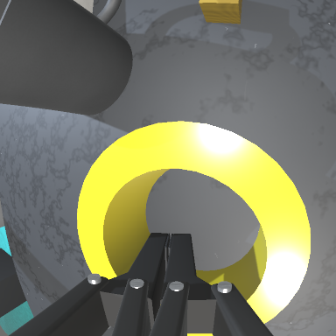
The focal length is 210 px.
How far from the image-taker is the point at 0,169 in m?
0.22

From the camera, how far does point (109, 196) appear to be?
0.09m

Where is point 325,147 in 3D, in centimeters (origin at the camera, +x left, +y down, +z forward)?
(-9.1, -1.2, 9.7)

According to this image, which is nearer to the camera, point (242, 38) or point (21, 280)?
point (242, 38)

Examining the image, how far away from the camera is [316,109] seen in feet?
0.32

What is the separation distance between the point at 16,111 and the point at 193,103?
0.682ft

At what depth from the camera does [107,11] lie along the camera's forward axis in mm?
110

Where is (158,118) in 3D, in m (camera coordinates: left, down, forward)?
(0.007, -0.032, 0.132)

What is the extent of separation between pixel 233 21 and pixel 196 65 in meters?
0.04

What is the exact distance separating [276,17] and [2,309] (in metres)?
2.30

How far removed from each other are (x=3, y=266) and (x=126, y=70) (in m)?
2.23

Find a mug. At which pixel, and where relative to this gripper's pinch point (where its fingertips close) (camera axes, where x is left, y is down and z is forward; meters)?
(47, 56), offset (0.057, -0.093, -0.036)

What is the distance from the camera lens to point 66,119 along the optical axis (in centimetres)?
16.2

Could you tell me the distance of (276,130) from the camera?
4.21 inches

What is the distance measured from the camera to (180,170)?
130mm

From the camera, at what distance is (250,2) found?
0.331 feet

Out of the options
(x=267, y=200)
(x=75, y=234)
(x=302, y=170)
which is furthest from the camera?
(x=75, y=234)

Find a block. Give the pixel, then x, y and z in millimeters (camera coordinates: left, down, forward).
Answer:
(221, 10), at (-29, -93, 96)

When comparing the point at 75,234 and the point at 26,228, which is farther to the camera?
the point at 26,228
